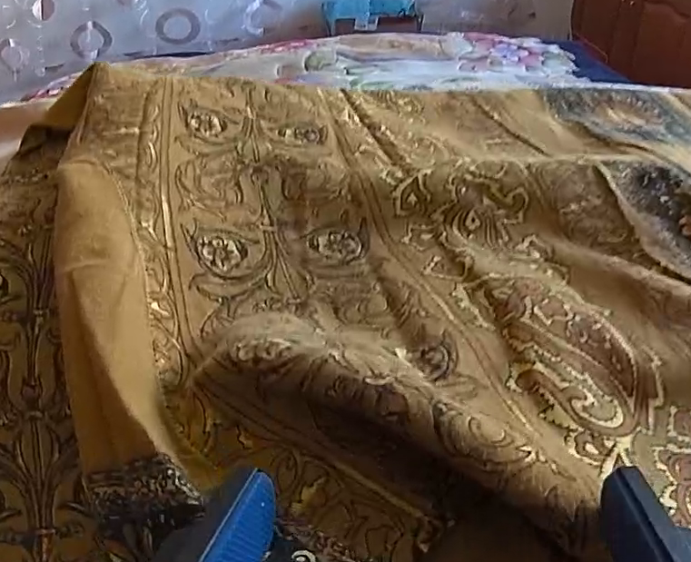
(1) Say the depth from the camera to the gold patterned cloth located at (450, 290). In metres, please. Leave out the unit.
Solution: 0.181
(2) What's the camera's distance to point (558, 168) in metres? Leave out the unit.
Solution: 0.228
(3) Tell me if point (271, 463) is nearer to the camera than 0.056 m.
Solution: no
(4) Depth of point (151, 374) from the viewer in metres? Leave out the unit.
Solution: 0.146
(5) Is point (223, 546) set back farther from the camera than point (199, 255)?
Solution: no
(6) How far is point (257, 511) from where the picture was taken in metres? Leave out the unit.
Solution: 0.105
